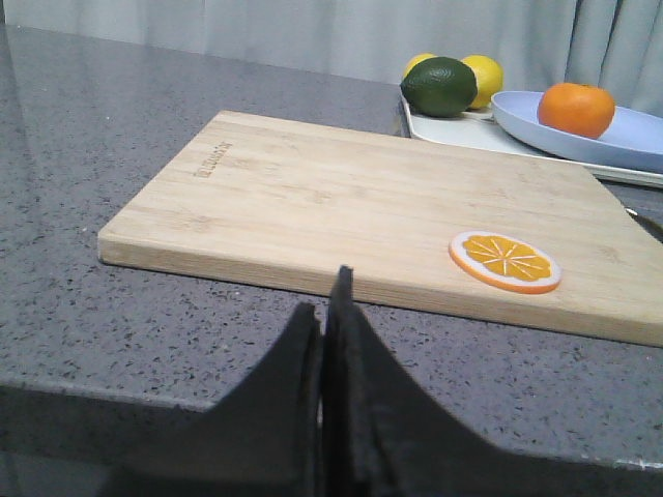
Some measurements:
How far is the spot at x=66, y=296 from me, looking through this camera?
About 9.0 in
Give me the direct distance from the spot at x=319, y=434 to the spot at x=396, y=310.
About 6.0 in
Let me know the depth of the spot at x=264, y=297.
About 9.8 in
